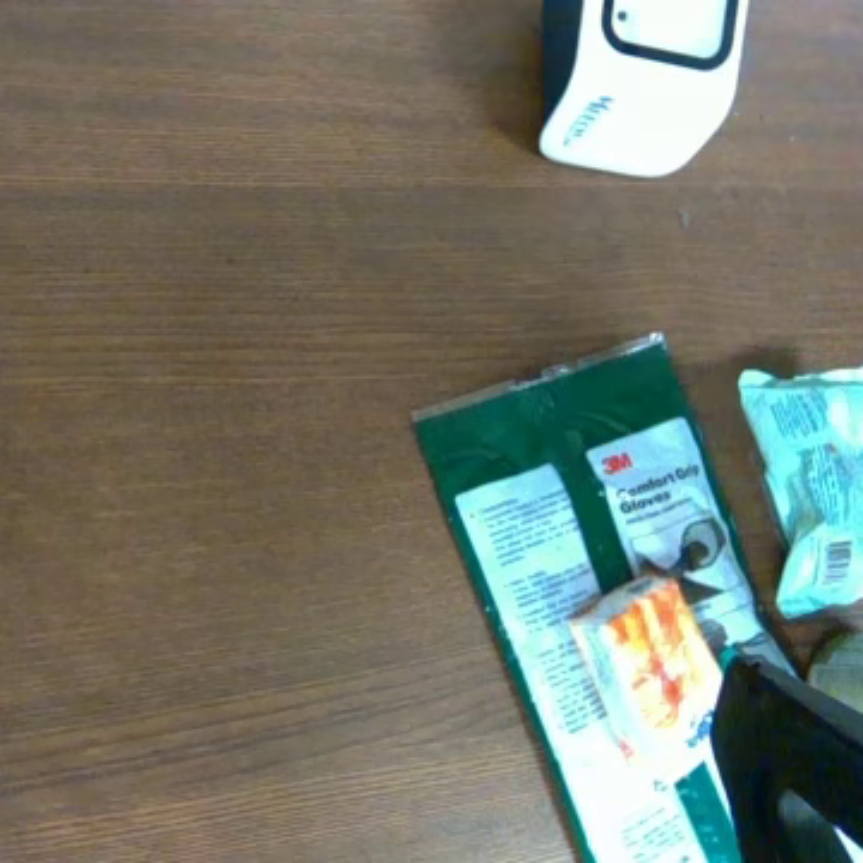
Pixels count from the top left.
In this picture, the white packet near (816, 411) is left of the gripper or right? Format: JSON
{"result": "right"}

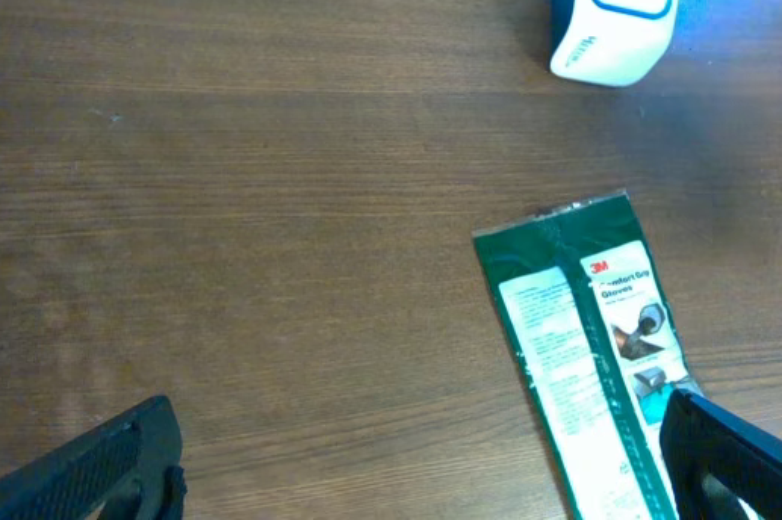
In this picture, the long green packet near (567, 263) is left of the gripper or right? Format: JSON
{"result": "right"}

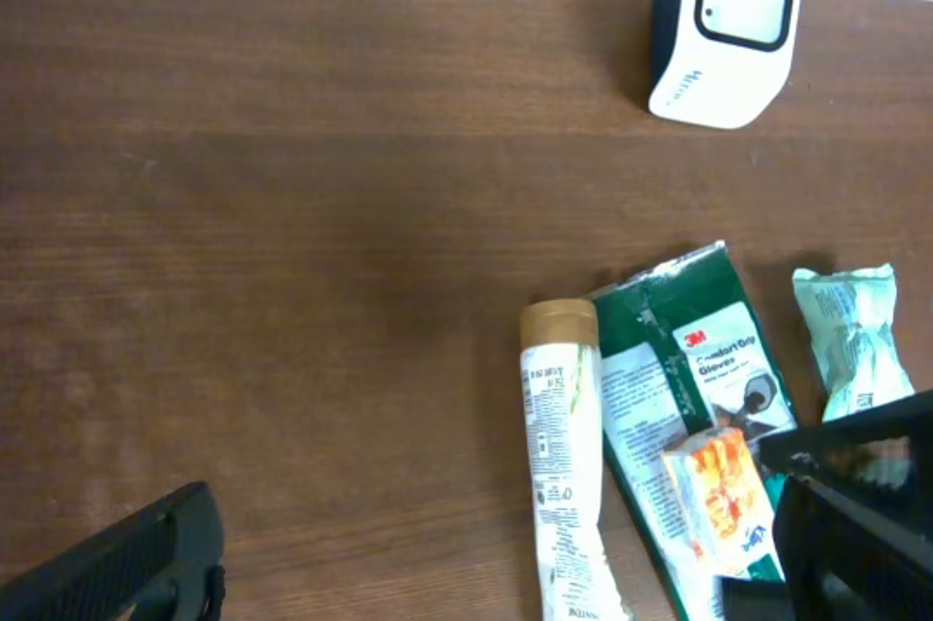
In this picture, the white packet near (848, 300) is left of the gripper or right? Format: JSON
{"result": "right"}

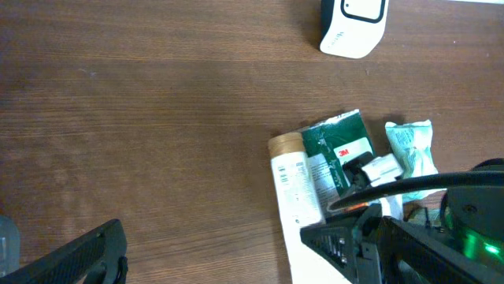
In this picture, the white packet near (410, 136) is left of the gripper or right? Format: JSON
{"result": "right"}

